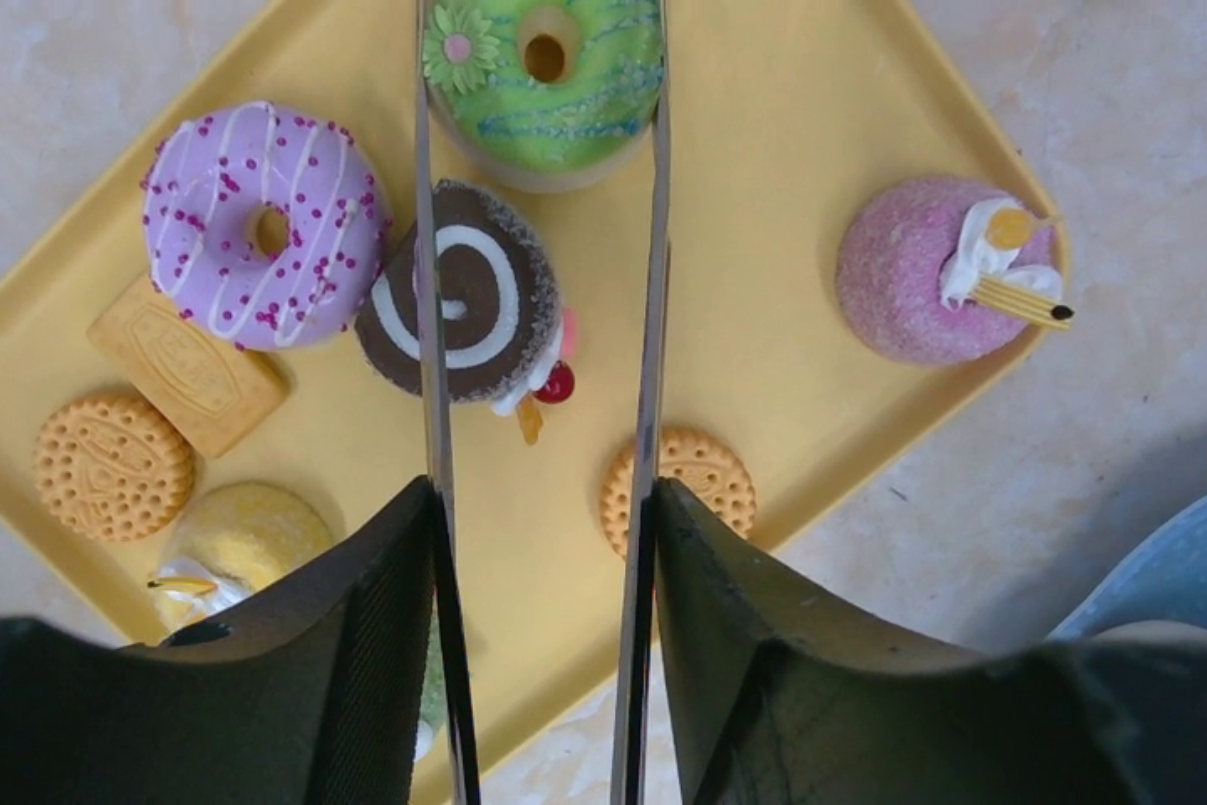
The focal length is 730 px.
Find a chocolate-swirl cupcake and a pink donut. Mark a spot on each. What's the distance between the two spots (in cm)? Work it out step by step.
Chocolate-swirl cupcake: at (497, 280), depth ≈ 19.2 cm
Pink donut: at (255, 158), depth ≈ 18.7 cm
Offset in the image plane ≈ 7.0 cm
Depth offset = 19.2 - 18.7 = 0.5 cm
Straight-line distance = √(offset in the image plane² + depth offset²) = √(7.0² + 0.5²) = 7.0 cm
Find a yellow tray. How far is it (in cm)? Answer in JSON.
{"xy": [828, 108], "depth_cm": 21.4}
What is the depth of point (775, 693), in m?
0.069
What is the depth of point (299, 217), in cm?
19.1
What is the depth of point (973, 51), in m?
0.213
